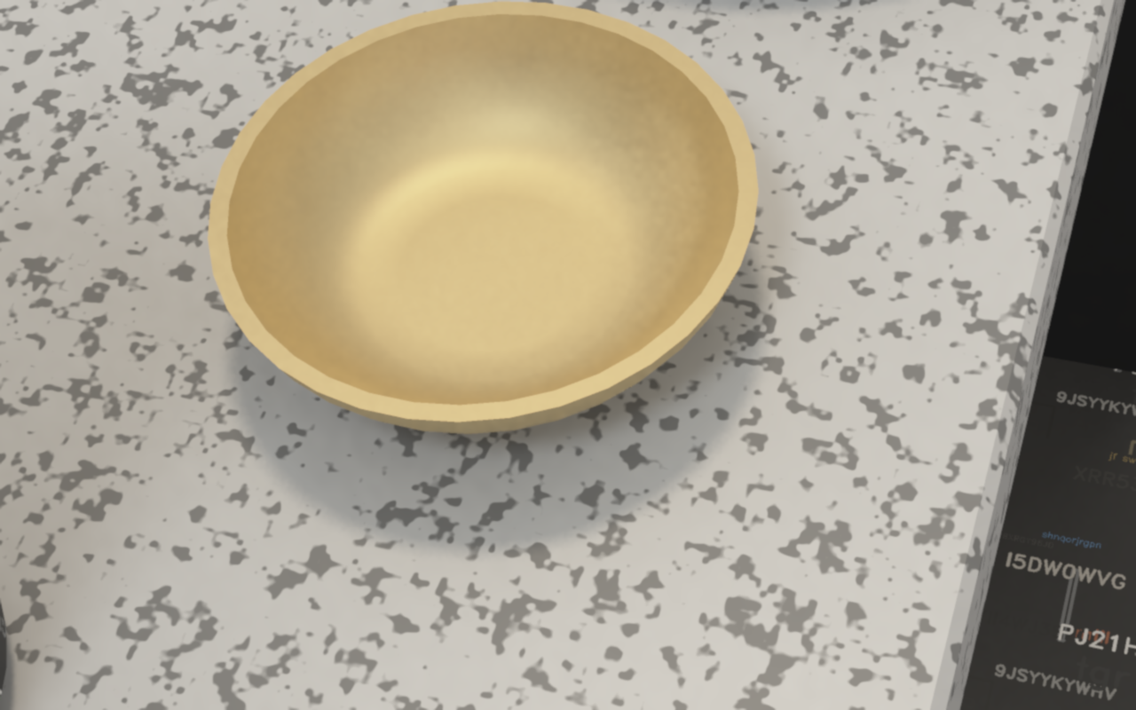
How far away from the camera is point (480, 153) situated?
15.46 inches

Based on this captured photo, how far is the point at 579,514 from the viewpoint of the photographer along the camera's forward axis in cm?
35.3

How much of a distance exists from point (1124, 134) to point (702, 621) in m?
0.852

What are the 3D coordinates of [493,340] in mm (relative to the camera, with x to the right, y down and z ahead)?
(-12, -2, 370)

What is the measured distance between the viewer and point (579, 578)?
0.346 meters

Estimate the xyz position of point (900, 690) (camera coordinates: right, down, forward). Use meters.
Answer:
(0.047, 0.047, 0.330)

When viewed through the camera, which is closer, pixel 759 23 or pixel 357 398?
pixel 357 398

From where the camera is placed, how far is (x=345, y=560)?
1.156 ft

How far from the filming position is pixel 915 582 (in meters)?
0.341

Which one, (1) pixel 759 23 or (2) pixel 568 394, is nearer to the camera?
(2) pixel 568 394

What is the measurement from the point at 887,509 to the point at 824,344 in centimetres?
3.2

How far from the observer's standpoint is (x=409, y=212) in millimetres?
388

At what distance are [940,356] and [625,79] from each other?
0.227 ft

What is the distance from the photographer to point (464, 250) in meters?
0.381

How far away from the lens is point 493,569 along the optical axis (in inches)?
13.73

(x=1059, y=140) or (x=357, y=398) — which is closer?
(x=357, y=398)

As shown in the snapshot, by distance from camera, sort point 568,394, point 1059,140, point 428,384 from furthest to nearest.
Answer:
point 1059,140
point 428,384
point 568,394

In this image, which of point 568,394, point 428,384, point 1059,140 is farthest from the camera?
point 1059,140

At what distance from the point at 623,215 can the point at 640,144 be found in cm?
1.2

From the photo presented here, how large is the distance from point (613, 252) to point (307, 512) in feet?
0.214

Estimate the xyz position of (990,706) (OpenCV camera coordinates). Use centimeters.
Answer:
(21.0, 17.5, 116.9)

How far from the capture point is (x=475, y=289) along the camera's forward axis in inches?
14.82

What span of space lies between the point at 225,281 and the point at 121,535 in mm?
42
